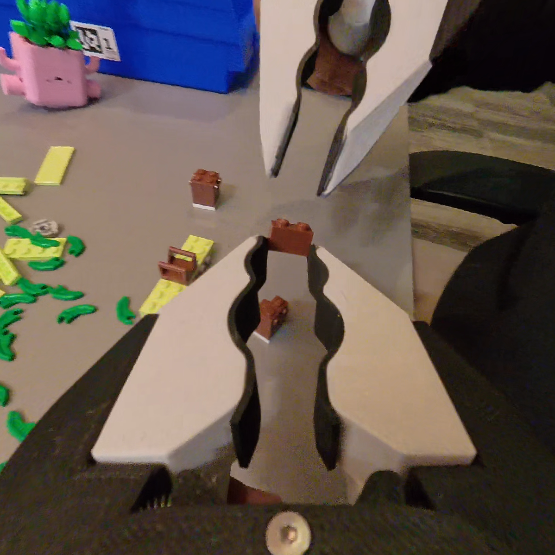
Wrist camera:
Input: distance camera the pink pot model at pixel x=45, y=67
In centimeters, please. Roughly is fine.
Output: 32 centimeters.
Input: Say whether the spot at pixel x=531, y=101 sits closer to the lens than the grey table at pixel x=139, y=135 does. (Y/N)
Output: N.
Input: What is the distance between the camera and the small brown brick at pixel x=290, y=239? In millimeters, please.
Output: 143 millimeters.
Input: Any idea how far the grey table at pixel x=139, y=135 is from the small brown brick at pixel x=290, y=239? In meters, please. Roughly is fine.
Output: 0.26 meters.
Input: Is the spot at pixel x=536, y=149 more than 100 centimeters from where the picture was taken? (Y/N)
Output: Y.
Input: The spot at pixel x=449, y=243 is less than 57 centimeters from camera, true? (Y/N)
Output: N.
